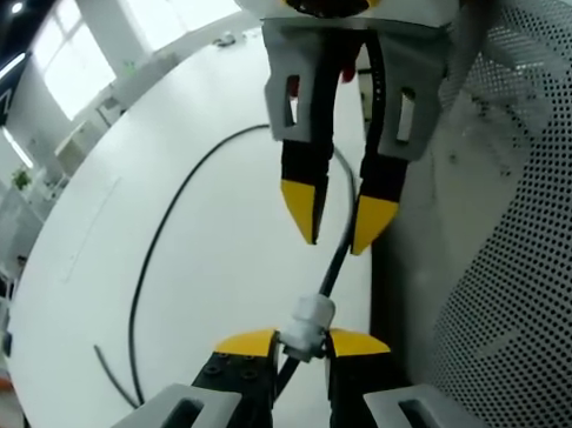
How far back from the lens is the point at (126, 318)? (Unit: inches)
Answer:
10.3 in
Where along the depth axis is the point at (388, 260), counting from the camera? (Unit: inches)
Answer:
8.5 in
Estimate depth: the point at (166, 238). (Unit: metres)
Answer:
0.324 m
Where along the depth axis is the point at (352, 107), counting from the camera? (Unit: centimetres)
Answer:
37.7 cm
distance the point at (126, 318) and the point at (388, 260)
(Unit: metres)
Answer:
0.327 m
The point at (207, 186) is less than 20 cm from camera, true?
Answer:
no
